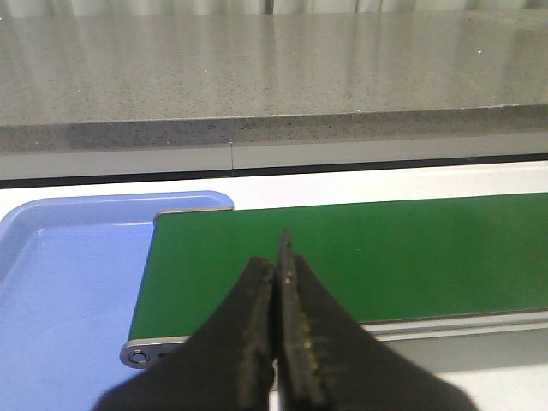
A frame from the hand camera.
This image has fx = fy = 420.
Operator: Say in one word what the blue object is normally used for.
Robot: Holding
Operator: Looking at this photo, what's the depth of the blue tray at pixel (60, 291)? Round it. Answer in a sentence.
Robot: The z-distance from the camera to the blue tray at pixel (60, 291) is 0.43 m.
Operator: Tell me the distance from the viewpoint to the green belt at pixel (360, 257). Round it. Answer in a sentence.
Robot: Along the camera's viewing axis, the green belt at pixel (360, 257) is 0.37 m out.
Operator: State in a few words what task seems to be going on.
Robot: Possibly moving items between conveyor and tray
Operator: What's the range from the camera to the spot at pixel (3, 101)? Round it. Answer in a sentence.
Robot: Judging by eye, the spot at pixel (3, 101) is 0.61 m from the camera.
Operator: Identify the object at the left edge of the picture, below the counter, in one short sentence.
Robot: It is a shallow blue tray with raised edges.
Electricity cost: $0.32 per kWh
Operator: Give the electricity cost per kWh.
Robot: $0.32 per kWh
